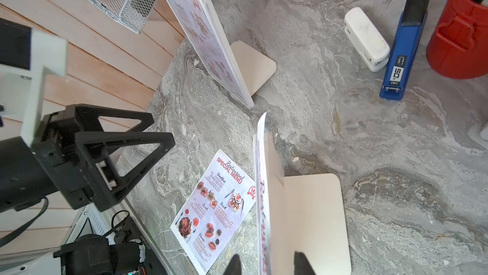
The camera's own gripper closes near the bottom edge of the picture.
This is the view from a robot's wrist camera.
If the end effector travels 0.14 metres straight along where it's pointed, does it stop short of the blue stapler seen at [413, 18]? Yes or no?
yes
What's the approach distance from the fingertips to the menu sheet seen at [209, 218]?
0.254 metres
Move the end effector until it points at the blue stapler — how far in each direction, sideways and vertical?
right by 0.202 metres; up by 0.122 metres
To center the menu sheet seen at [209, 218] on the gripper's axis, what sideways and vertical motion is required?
left by 0.131 metres; down by 0.215 metres
